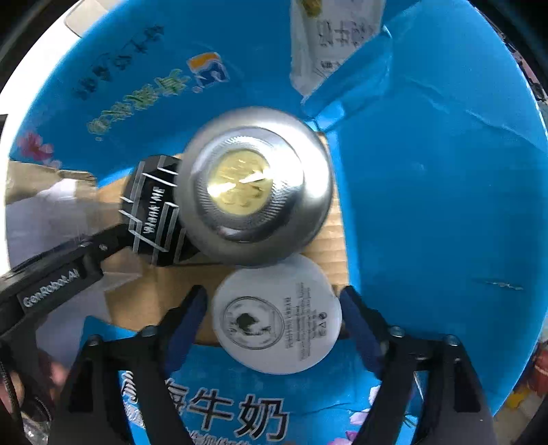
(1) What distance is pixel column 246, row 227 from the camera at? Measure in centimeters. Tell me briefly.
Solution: Somewhere near 7.5 centimetres.
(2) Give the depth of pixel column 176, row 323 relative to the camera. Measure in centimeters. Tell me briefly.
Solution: Maybe 7.2 centimetres.
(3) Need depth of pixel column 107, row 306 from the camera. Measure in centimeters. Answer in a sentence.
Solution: I'd estimate 16.5 centimetres.
